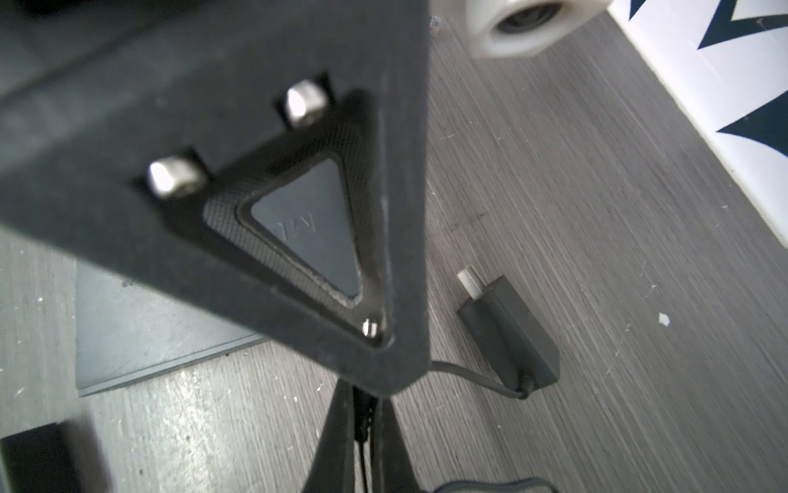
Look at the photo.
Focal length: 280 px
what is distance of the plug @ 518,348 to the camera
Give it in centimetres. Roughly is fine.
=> Depth: 15 centimetres.
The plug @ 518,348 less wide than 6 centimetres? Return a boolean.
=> true
